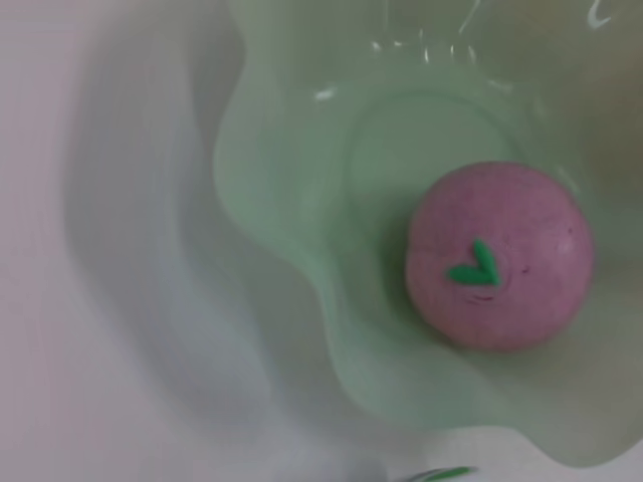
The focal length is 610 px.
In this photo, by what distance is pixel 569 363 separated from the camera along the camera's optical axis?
221 millimetres

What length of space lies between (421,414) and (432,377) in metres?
0.021

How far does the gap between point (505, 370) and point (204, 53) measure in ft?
0.555

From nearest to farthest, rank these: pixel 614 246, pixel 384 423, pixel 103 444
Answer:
pixel 103 444, pixel 384 423, pixel 614 246

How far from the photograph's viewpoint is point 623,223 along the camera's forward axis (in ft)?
0.868

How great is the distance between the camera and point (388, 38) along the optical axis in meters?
0.269

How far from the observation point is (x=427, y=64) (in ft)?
0.914

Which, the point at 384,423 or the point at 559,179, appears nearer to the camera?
the point at 384,423

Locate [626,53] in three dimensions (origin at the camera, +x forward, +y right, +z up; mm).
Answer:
(268, 135, 83)

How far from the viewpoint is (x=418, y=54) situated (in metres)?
0.278

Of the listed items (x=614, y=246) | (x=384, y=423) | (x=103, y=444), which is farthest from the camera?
(x=614, y=246)

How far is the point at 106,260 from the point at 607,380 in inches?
6.96

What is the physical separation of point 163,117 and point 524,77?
165mm

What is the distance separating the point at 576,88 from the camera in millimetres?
280

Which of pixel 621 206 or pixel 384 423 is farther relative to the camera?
pixel 621 206

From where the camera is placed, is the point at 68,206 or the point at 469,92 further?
the point at 469,92

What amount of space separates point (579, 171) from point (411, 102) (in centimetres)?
8.4

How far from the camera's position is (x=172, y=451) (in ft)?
0.662

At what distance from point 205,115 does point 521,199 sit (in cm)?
12.3

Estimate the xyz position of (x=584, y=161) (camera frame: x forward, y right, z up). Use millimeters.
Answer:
(281, 123, 38)

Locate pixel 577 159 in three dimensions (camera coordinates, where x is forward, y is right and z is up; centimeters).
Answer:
(28.2, 12.0, 3.9)

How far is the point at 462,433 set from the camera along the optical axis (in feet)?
0.765

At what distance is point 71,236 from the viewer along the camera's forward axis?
0.213m
